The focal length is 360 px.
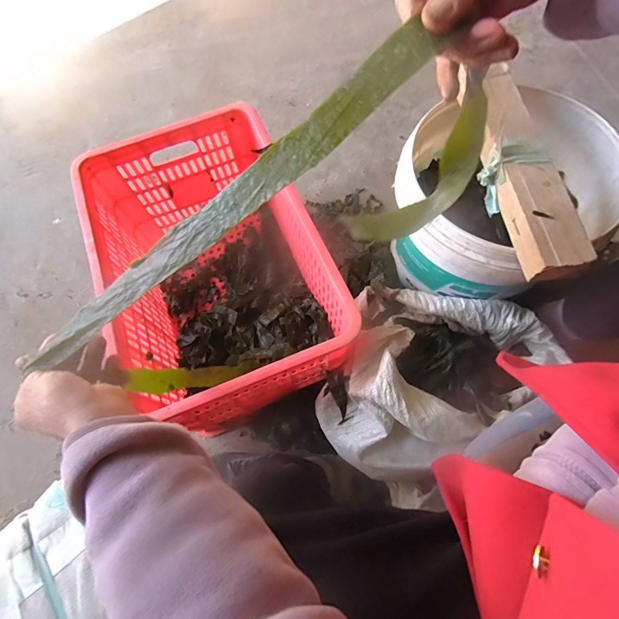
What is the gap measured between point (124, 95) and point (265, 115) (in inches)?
18.48

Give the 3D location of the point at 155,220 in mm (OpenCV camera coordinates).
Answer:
(-366, -213, 852)

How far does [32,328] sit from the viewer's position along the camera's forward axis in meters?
0.848

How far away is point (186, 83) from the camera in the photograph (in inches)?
46.86

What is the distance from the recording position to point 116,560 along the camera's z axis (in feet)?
0.650

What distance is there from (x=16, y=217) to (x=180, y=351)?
2.208 ft

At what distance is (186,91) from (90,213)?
2.576 ft

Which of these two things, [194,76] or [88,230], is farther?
[194,76]

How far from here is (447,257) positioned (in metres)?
0.505

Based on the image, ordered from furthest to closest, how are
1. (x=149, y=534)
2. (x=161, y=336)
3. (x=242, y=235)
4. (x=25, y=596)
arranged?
(x=242, y=235), (x=161, y=336), (x=25, y=596), (x=149, y=534)

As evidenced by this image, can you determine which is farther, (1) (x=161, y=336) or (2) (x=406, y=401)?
(1) (x=161, y=336)

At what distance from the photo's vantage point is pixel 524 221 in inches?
16.58

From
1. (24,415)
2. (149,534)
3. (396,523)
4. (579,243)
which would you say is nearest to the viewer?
(149,534)

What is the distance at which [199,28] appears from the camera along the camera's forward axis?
1.284m

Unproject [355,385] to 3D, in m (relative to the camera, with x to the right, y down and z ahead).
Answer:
(0.070, 0.116, 0.544)

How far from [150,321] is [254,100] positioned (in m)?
0.864

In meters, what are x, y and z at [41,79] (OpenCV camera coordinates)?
(-0.917, -0.788, 1.225)

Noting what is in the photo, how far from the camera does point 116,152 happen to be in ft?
2.200

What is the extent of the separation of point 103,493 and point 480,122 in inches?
14.64

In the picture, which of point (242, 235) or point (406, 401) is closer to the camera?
point (406, 401)

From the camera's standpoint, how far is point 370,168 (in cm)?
99.1

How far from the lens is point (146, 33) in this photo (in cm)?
129.8
